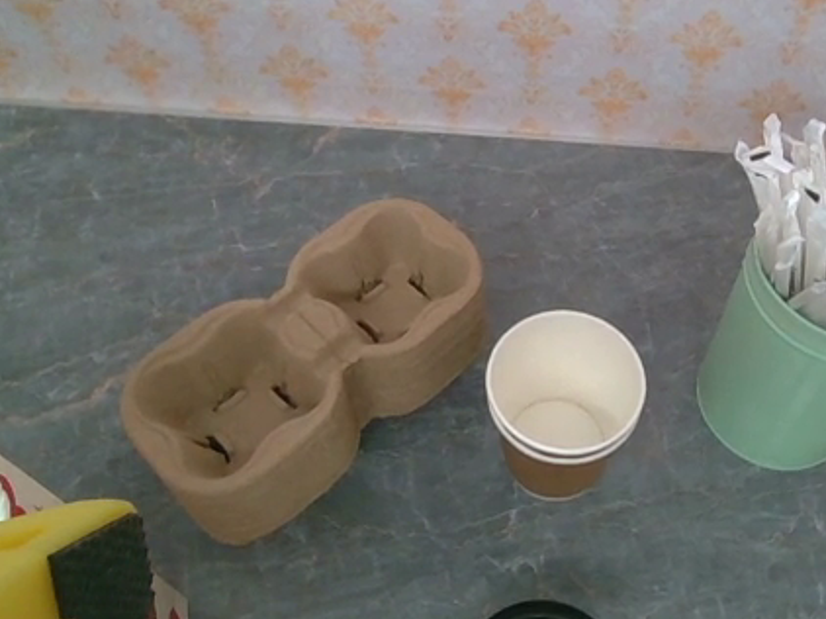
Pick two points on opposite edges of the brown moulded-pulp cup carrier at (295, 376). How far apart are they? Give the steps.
Physical size ≈ 21.1 cm
Opposite edges: (165, 481), (467, 239)
Apparent size = √((467 - 165)² + (481 - 239)²) = 387 px
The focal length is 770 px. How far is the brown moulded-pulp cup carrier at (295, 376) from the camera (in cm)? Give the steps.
Depth = focal length × physical size / apparent size = 770 × 21.1 / 387 = 42.0 cm
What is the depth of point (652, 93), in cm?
67.6
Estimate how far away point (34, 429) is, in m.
0.50
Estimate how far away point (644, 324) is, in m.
0.57
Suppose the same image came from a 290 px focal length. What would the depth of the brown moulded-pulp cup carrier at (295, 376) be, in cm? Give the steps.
Depth = focal length × physical size / apparent size = 290 × 21.1 / 387 = 15.8 cm
